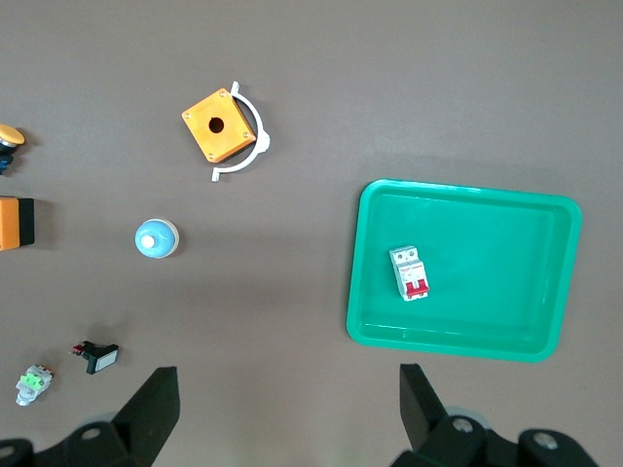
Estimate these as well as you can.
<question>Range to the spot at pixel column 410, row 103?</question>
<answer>56.1 cm</answer>
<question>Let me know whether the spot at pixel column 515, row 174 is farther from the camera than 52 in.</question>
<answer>No</answer>
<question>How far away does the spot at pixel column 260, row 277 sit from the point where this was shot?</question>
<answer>61.1 cm</answer>
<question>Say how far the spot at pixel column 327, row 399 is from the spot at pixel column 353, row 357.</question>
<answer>8.8 cm</answer>
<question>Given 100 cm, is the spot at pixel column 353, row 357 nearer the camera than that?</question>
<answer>Yes</answer>
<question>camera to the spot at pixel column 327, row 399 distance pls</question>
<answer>63.6 cm</answer>
